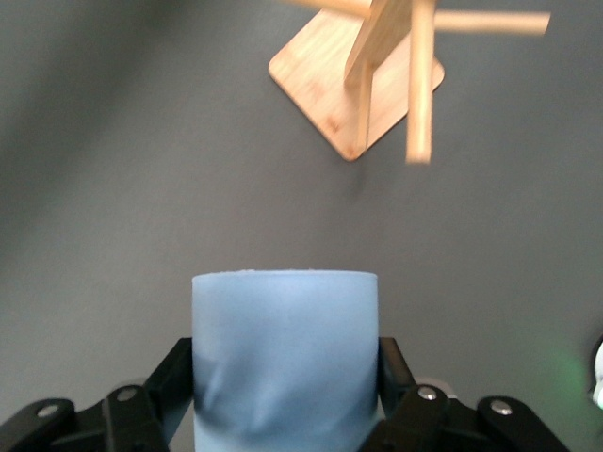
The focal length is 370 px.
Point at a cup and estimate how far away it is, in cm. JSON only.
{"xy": [285, 339], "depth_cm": 10.9}
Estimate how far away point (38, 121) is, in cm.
48.4
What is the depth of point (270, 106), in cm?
47.4
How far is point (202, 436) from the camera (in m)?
0.12
